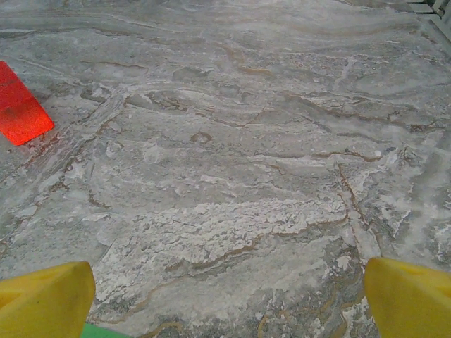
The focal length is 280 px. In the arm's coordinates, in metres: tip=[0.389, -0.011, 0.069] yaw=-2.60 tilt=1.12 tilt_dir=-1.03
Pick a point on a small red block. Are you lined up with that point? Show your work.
Small red block: pixel (20, 105)
Spot straight below the gripper: (229, 308)
Offset right in the picture ≈ -0.138 m
Offset up in the picture ≈ 0.118 m
Picture right, in the arm's axes = (cos(yaw), sin(yaw)) = (cos(-2.60), sin(-2.60)) = (-0.857, -0.516)
Picture up, in the arm's axes = (-sin(yaw), cos(yaw)) = (0.516, -0.857)
Move = offset right × picture right + offset up × picture up = -0.138 × (-0.857, -0.516) + 0.118 × (0.516, -0.857) = (0.179, -0.030) m
New position = tip + move = (0.389, -0.011) + (0.179, -0.030) = (0.568, -0.041) m
Length of the move = √(0.179² + (-0.030)²) = 0.181 m
Lined up (within 0.02 m)? 0.181 ≥ 0.02, so no
